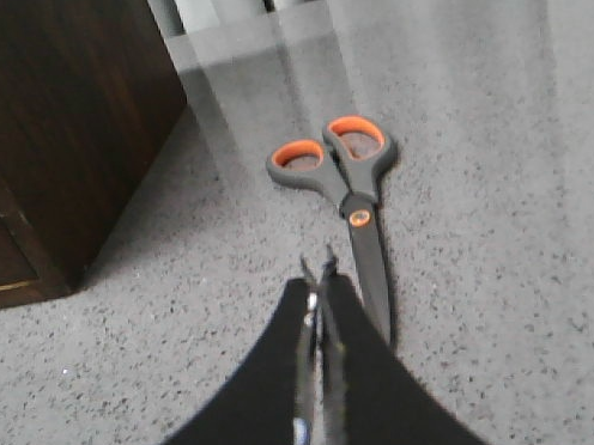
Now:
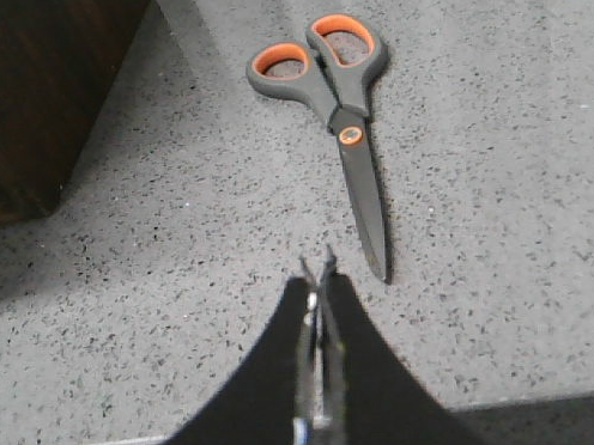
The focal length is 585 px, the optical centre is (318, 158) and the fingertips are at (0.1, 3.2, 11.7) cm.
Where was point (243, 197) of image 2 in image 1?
[257, 274]
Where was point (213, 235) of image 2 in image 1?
[227, 307]
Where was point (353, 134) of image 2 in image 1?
[362, 216]
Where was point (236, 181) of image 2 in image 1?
[251, 259]
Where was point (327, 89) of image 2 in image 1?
[340, 178]
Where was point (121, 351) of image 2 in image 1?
[132, 414]
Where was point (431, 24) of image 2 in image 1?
[437, 126]
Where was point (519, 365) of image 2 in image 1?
[517, 428]
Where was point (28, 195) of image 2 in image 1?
[54, 272]
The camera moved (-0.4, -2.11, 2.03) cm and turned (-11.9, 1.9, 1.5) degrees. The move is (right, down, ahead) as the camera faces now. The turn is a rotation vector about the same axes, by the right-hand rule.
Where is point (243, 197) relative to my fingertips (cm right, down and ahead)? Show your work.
In image 1: (257, 274)
Lens distortion: small
With the camera's turn undone = (257, 274) rotated by (11.9, -1.9, -1.5) degrees = (240, 153)
Shift in y = 153 − 197 = -44 px
Pixels from centre = 153 − 158 = -5 px
Depth = (focal length × move down − pixels from centre × move ahead) ÷ shift = (585 × (-2.11) − (-5) × 2.03) ÷ (-44) = (-1234.35 − (-10.15)) ÷ (-44) = -1224.2 ÷ (-44) = 27.8 cm
Right of the camera = (x − centre x) × depth ÷ focal length = (243 − 318) × 27.8 ÷ 585 = -3.6 cm
Down from the camera = (y − centre y) × depth ÷ focal length = (197 − 158) × 27.8 ÷ 585 = 1.9 cm
From the fingertips = (right, down, depth) − fingertips = (-3.6, 1.9, 27.8) − (0.1, 3.2, 11.7) = (-3.7, -1.3, 16.1) cm
If I closed now, would that point be between the fingertips? no
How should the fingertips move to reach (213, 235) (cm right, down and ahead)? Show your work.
In image 1: (227, 307)
Lens distortion: small
With the camera's turn undone = (227, 307) rotated by (11.9, -1.9, -1.5) degrees = (212, 185)
Shift in y = 185 − 235 = -50 px
Pixels from centre = 185 − 158 = 27 px
Depth = (focal length × move down − pixels from centre × move ahead) ÷ shift = (585 × (-2.11) − 27 × 2.03) ÷ (-50) = (-1234.35 − 54.81) ÷ (-50) = -1289.16 ÷ (-50) = 25.8 cm
Right of the camera = (x − centre x) × depth ÷ focal length = (213 − 318) × 25.8 ÷ 585 = -4.6 cm
Down from the camera = (y − centre y) × depth ÷ focal length = (235 − 158) × 25.8 ÷ 585 = 3.4 cm
From the fingertips = (right, down, depth) − fingertips = (-4.6, 3.4, 25.8) − (0.1, 3.2, 11.7) = (-4.7, 0.2, 14.1) cm
If I closed now, would that point be between the fingertips? no
